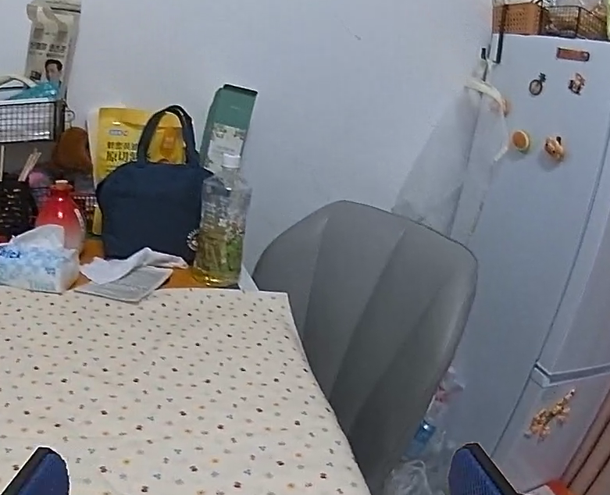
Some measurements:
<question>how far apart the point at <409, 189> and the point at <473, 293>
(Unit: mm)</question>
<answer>654</answer>
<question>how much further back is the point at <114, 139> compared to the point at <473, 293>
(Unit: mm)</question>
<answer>150</answer>
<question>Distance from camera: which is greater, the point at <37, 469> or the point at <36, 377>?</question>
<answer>point at <36, 377></answer>
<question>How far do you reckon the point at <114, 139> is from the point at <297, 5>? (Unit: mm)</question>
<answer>586</answer>
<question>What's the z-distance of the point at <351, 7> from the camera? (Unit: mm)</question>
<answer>1186</answer>
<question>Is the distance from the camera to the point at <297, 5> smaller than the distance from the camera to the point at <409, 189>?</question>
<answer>yes</answer>
